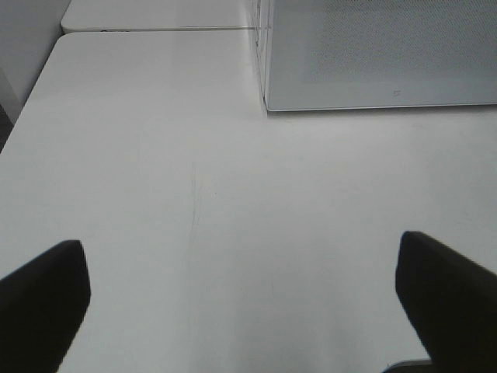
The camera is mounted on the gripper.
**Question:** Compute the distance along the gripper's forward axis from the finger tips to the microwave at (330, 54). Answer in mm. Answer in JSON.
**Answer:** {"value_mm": 404}

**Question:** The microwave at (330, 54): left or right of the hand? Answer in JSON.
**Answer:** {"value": "right"}

